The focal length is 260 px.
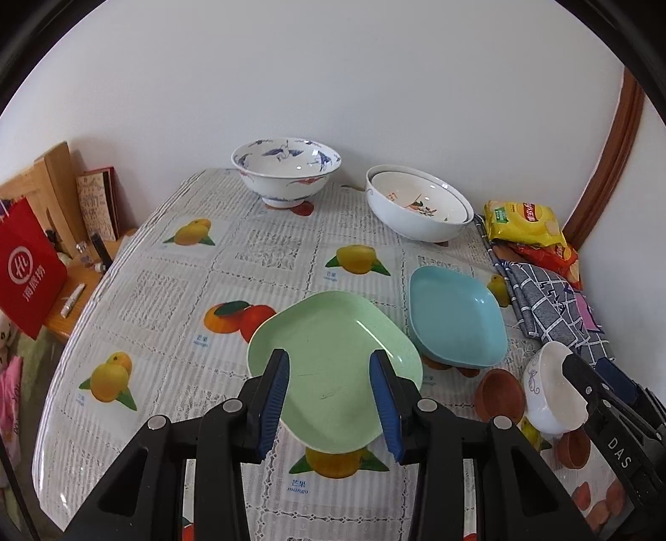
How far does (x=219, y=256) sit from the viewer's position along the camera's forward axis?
0.32 m

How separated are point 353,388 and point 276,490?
12.0 cm

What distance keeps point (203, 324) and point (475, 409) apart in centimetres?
31.7

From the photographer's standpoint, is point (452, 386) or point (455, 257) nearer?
point (452, 386)

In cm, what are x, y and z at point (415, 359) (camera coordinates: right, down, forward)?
(7.9, 8.3, 22.8)

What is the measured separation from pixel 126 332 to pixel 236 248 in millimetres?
184

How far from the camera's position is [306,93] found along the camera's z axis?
0.40 metres

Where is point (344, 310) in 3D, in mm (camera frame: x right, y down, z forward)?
(12, 42, 272)

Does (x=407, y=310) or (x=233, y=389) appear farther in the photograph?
(x=407, y=310)

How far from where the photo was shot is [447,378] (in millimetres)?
252

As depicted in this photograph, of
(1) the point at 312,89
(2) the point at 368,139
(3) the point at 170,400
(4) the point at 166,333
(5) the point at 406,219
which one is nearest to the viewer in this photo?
(3) the point at 170,400

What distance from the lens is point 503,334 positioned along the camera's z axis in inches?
10.71

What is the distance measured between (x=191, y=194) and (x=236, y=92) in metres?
0.22

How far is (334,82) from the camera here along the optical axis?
386 millimetres

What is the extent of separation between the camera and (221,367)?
8.84 inches

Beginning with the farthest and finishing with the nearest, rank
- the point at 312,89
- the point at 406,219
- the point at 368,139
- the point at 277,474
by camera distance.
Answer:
the point at 368,139 → the point at 312,89 → the point at 406,219 → the point at 277,474

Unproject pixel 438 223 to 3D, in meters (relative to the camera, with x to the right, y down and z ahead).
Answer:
(0.149, -0.068, 0.345)

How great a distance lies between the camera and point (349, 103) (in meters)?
0.42

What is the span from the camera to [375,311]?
0.854 feet

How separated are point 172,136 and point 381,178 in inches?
18.32

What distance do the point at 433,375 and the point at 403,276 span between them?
14.5 cm

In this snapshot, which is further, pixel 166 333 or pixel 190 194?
pixel 190 194

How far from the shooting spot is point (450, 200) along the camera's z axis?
44.8cm
